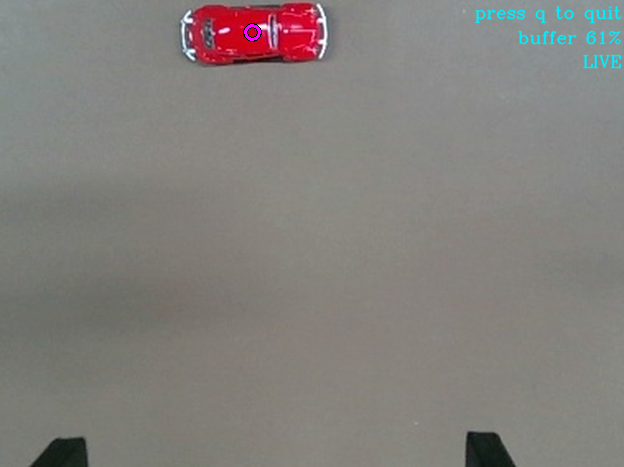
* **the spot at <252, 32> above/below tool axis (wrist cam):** up by 168mm
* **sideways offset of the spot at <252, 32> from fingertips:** left by 44mm
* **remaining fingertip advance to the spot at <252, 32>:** 351mm
